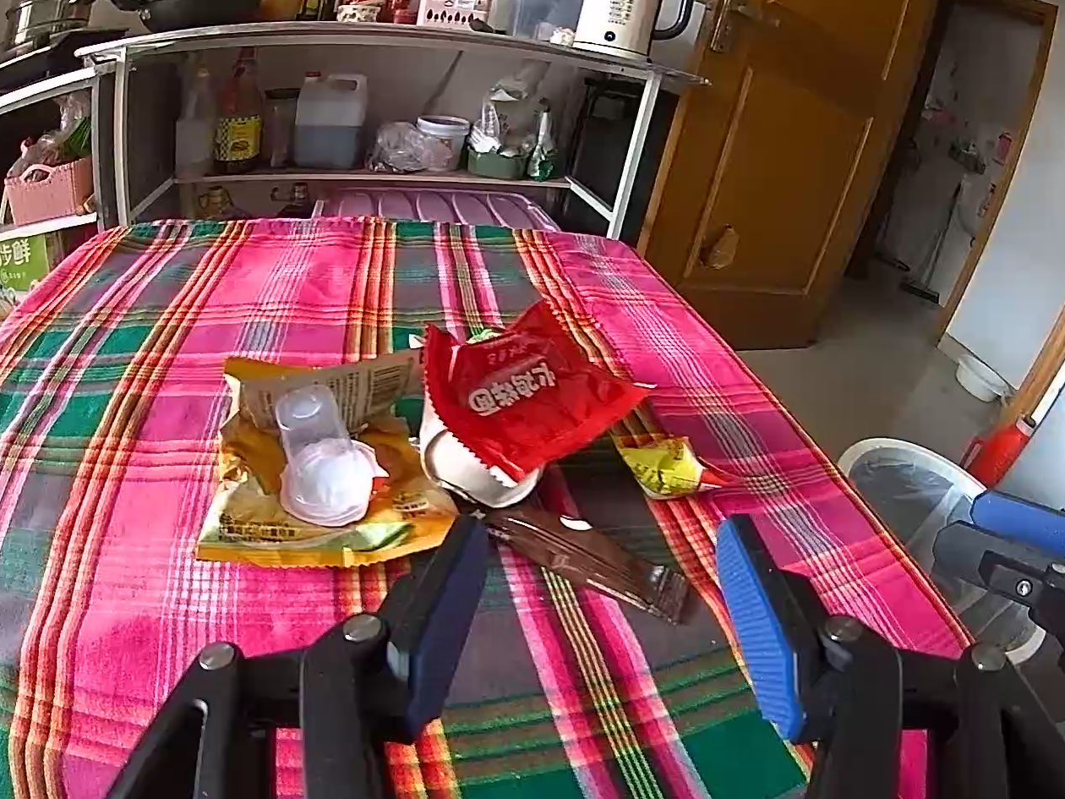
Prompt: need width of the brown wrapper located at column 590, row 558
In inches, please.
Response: Around 0.9 in, I'd say.

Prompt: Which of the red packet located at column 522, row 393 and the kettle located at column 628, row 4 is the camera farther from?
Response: The kettle is further away.

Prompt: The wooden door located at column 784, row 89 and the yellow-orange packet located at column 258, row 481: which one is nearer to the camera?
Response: Going with the yellow-orange packet.

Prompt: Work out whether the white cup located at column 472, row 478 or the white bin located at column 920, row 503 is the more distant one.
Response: The white bin is farther.

